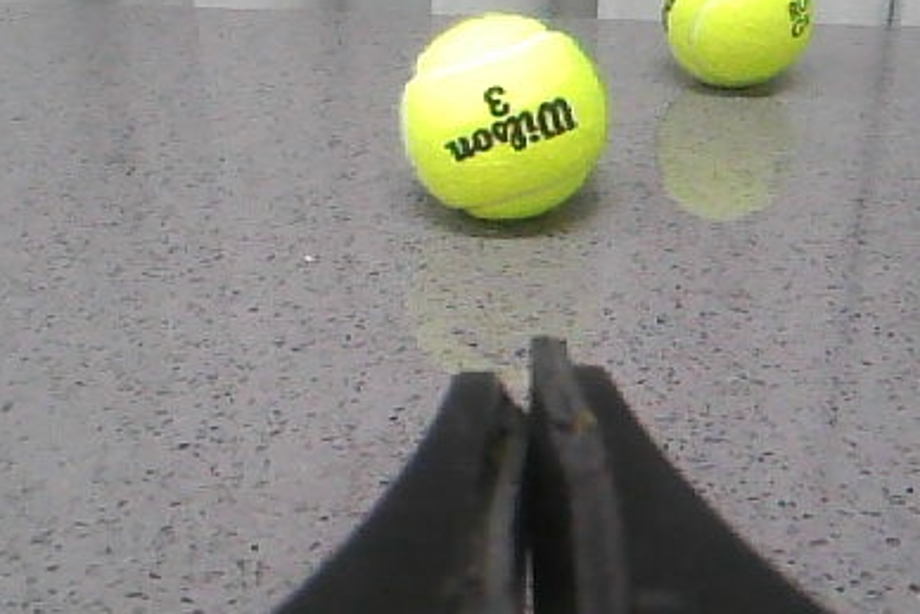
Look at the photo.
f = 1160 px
The width of the tennis ball is 0.07 meters.
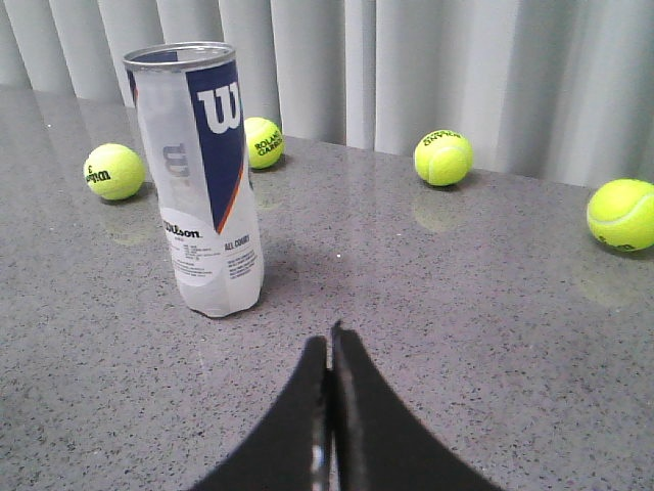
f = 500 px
The width of the can is 0.07 meters.
